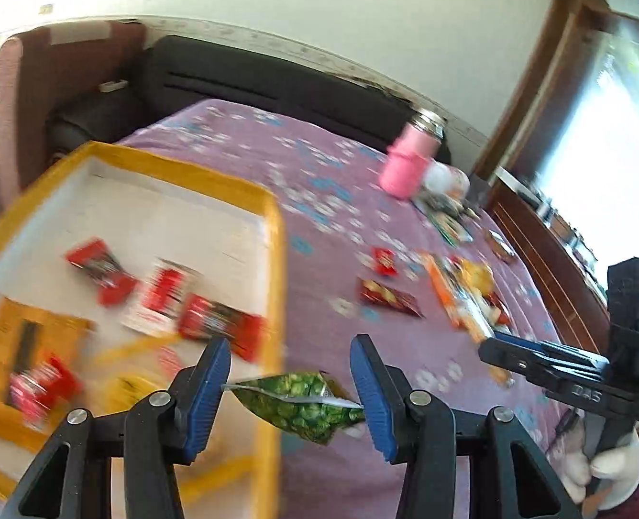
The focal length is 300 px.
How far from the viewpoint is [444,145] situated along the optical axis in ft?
5.106

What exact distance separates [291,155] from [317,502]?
0.515 metres

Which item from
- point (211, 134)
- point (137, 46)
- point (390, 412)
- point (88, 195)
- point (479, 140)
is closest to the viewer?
point (390, 412)

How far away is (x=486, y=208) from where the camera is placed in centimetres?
146.2

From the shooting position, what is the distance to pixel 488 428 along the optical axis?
0.065 m

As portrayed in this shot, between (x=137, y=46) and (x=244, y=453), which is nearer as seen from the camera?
(x=244, y=453)

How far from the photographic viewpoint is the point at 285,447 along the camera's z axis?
16.4cm

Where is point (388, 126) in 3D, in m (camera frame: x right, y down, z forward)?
(0.391, -0.731, 1.483)

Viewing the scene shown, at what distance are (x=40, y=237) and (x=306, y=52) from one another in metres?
1.682

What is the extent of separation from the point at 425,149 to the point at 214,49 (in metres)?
1.353

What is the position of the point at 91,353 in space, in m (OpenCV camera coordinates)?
(-0.142, 0.059, 0.138)

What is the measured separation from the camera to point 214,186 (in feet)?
0.961

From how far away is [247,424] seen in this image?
0.158m

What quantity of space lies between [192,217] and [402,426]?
0.273 metres

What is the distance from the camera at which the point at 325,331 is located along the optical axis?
254 millimetres

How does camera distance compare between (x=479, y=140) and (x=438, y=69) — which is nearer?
(x=438, y=69)

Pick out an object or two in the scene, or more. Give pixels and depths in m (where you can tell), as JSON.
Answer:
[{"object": "yellow tray", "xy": [278, 257], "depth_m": 0.239}, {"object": "orange box", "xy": [24, 334]}, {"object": "green snack packet", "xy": [299, 403], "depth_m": 0.105}, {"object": "dark sofa", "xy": [256, 76], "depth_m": 1.278}]

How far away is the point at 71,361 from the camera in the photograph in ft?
0.381
